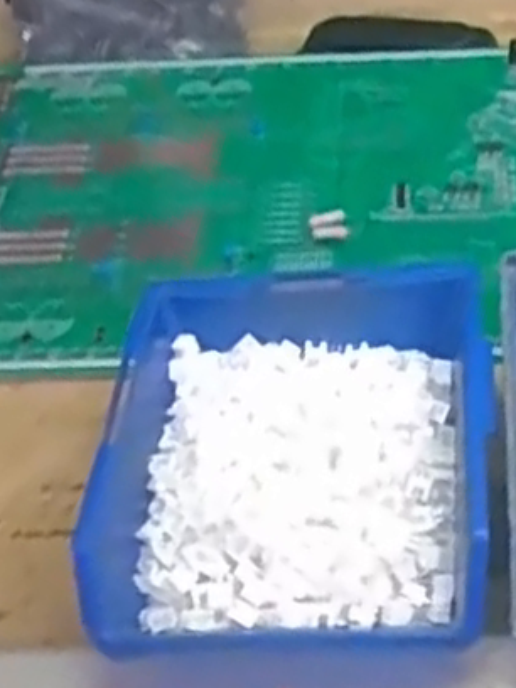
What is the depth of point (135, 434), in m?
0.334
